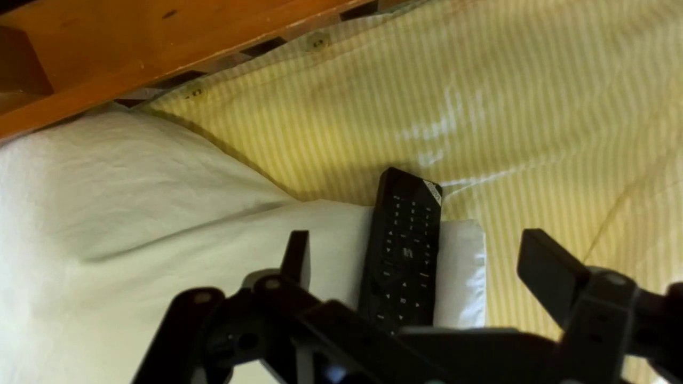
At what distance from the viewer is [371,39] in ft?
1.06

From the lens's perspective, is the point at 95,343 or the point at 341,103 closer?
the point at 95,343

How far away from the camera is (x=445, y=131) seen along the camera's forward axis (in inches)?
13.05

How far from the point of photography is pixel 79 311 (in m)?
0.23

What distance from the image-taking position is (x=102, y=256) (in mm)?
236

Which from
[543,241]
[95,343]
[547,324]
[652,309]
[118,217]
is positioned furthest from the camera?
[547,324]

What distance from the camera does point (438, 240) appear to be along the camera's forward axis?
31.3 cm

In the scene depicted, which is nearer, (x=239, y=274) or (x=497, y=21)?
(x=239, y=274)

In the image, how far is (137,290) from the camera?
0.23 metres

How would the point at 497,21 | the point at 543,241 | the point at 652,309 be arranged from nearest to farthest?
1. the point at 652,309
2. the point at 543,241
3. the point at 497,21

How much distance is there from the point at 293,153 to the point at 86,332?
194 millimetres

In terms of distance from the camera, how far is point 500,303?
0.37 meters

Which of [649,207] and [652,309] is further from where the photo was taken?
[649,207]

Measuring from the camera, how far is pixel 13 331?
229 mm

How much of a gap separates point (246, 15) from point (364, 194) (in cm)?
17.7

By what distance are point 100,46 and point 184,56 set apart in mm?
54

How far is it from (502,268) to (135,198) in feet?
1.01

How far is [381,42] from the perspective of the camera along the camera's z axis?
0.32m

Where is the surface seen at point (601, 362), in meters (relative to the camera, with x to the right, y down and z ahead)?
(0.049, 0.032, 0.075)

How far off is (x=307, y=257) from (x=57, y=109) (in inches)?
8.66

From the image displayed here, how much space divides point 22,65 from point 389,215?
0.840ft

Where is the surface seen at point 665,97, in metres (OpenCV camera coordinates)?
(0.253, -0.077, 0.309)

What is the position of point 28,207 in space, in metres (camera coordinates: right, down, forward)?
(-0.202, 0.008, 0.251)
